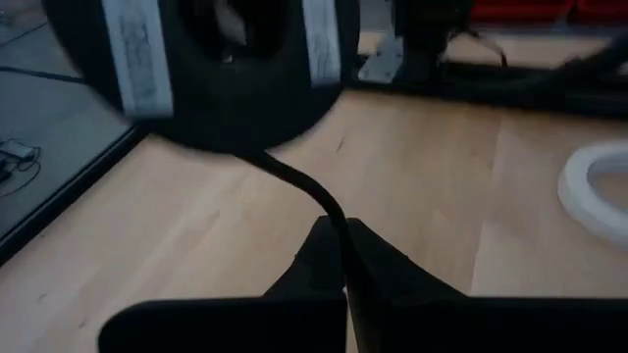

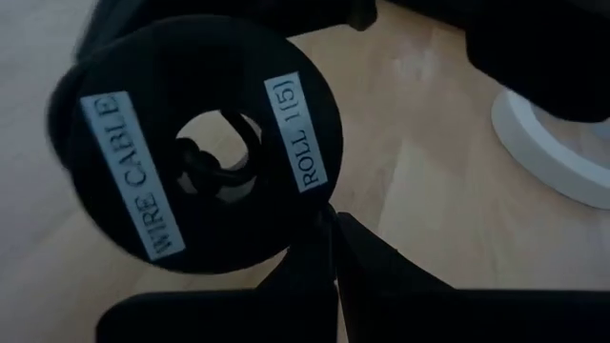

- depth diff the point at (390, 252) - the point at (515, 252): -94 mm
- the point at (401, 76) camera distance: 261 mm
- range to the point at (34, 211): 157 mm
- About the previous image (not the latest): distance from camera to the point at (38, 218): 393 mm
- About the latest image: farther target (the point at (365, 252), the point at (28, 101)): The point at (28, 101)
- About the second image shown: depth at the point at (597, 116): 72 mm
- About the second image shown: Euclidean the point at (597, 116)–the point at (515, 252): 121 mm
